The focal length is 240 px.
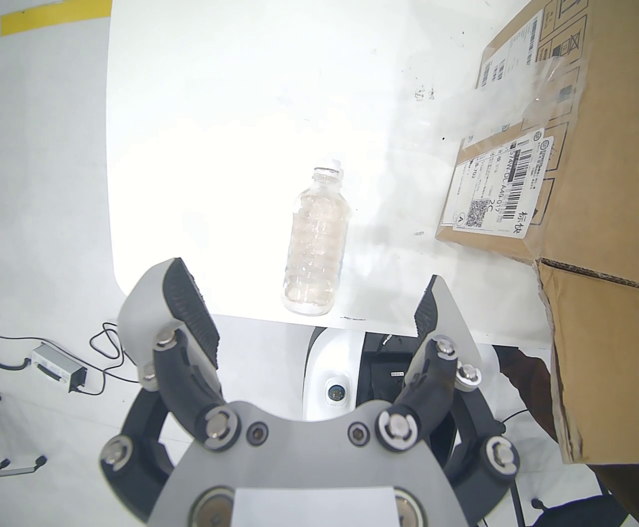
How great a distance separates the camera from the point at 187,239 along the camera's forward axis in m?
0.330

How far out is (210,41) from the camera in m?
0.275

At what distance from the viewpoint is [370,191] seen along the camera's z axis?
30.5cm

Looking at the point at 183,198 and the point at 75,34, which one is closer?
the point at 183,198

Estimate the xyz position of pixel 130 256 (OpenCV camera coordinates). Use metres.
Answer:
(-0.265, -0.013, 0.340)

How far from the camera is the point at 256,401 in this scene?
1101 mm

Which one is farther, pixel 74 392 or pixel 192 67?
pixel 74 392

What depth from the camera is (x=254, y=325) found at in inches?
40.77

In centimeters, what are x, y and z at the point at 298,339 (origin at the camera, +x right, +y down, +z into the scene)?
(-5.2, 32.0, 103.8)

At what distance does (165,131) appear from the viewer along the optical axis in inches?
11.86

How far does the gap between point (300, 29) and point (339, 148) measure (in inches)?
5.76

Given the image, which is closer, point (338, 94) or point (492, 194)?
point (492, 194)

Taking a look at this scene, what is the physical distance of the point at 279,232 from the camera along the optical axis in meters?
0.322

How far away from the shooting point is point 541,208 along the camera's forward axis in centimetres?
15.6

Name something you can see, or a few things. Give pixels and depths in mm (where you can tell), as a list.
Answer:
- cardboard box (589, 210)
- clear bottle (316, 244)
- table (240, 100): 289 mm

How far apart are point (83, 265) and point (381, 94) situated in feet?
4.385

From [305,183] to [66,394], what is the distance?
173.8 cm

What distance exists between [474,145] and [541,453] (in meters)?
1.801
